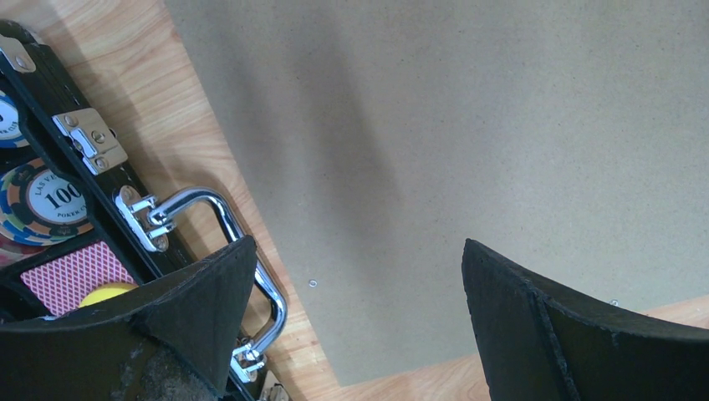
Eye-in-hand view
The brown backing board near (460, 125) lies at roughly 19 cm from the camera.
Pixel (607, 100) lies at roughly 19 cm from the camera.
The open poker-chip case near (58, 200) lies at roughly 17 cm from the camera.
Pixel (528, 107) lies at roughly 19 cm from the camera.
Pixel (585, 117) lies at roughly 19 cm from the camera.
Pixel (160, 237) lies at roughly 18 cm from the camera.
